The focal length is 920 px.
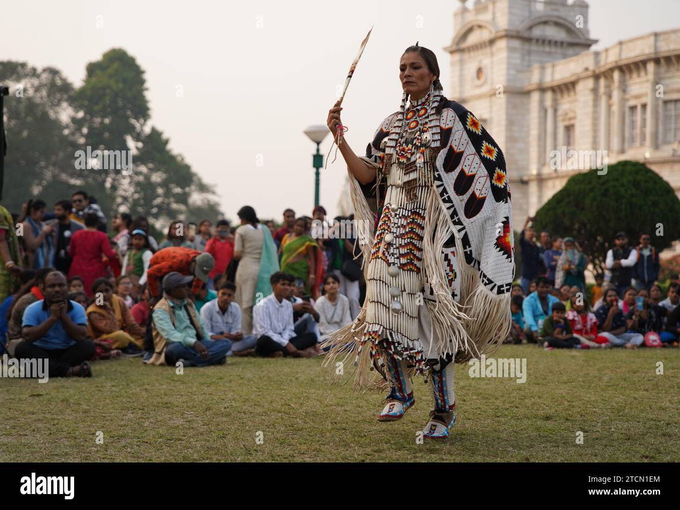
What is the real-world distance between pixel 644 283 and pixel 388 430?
32.6ft

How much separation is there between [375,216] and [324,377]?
9.48 feet

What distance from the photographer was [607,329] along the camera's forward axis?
40.2 feet

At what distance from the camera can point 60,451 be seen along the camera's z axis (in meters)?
4.65

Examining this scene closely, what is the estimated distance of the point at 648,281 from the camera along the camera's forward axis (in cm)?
1412

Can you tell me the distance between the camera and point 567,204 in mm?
31310

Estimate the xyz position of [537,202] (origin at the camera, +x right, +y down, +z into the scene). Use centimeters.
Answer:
(1026, -273, 4762)

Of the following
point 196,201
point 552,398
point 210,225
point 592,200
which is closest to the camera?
point 552,398

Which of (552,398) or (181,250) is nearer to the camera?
(552,398)

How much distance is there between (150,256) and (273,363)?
2.99 m

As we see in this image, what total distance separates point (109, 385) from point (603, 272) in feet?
85.5

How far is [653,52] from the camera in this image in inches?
1588

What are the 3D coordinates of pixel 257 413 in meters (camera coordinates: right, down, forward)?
(-0.53, 1.03, 5.94)

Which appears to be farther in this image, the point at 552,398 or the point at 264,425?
the point at 552,398

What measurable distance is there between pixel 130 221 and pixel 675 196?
22.9 meters

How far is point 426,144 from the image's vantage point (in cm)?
516

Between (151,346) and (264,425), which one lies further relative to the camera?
(151,346)

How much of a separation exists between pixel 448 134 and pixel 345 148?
0.59 meters

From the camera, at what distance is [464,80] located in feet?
168

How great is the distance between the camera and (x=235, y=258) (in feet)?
37.2

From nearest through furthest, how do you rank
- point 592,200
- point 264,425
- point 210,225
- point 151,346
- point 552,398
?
point 264,425
point 552,398
point 151,346
point 210,225
point 592,200

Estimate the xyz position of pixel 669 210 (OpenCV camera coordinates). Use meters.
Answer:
(10.76, -1.46, 29.95)

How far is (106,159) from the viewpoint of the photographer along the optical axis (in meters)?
13.1
